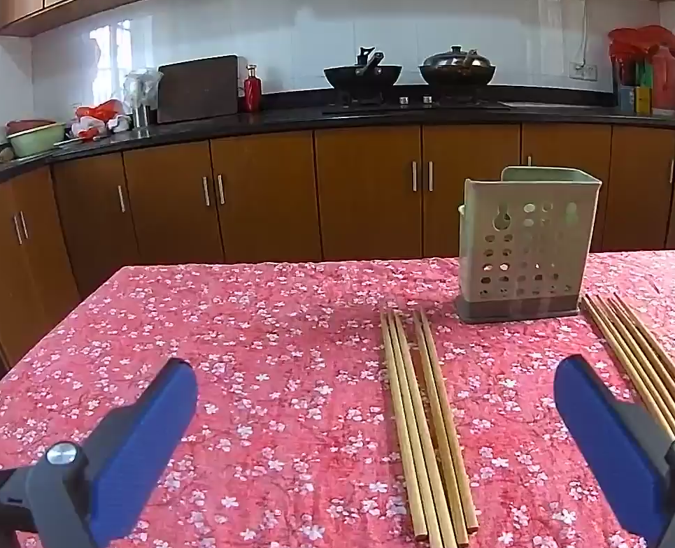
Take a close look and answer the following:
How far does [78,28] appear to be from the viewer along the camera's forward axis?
68.43 inches

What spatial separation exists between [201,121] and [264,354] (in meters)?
1.57

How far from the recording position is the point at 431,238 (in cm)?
156.2

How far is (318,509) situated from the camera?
22.5 cm

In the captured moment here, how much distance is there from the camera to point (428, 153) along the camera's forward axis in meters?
1.43

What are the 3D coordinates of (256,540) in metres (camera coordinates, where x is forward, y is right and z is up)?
(0.205, -0.048, -0.149)

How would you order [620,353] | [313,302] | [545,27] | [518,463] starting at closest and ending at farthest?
[518,463] → [620,353] → [313,302] → [545,27]

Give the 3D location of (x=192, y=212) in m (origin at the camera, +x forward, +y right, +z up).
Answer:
(1.535, -0.547, 0.221)

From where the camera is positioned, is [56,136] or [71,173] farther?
[56,136]

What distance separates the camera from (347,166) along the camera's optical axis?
1458 millimetres

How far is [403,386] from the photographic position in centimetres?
31.9

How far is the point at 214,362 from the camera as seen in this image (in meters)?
0.37

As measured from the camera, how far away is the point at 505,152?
1.42 m

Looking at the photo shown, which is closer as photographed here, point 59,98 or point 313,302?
point 313,302

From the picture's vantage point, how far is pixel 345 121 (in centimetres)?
139.5

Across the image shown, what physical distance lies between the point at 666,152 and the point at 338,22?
1.59 meters

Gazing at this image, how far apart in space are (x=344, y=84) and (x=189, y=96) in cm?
78.6

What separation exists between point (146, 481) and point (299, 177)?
4.755 ft

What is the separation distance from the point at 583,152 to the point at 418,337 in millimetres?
1432

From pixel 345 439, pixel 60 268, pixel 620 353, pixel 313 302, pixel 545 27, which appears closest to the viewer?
pixel 345 439

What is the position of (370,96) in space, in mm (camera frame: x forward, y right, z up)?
(1580, 121, 695)

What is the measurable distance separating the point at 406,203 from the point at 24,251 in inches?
57.74
